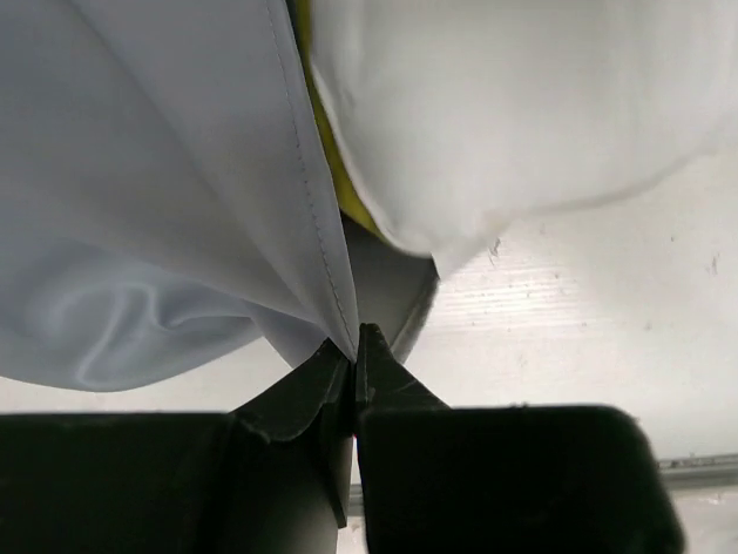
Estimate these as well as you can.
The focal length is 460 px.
Input: From the point at column 525, row 375, how far is the point at column 516, row 396?
A. 1.8 cm
B. 2.9 cm
Output: A
Input: Give me the difference in range between the point at column 525, row 375 and the point at column 249, row 267, the first being farther.
A. 17.8 cm
B. 8.6 cm
C. 12.4 cm
Output: B
Input: How far does the point at column 131, row 227 sit from the point at column 173, row 251?
A. 5.7 cm
B. 2.7 cm
Output: B
Input: Is the point at column 180, row 399 or is the point at column 173, row 251 the farther one from the camera?
A. the point at column 180, row 399
B. the point at column 173, row 251
Output: A
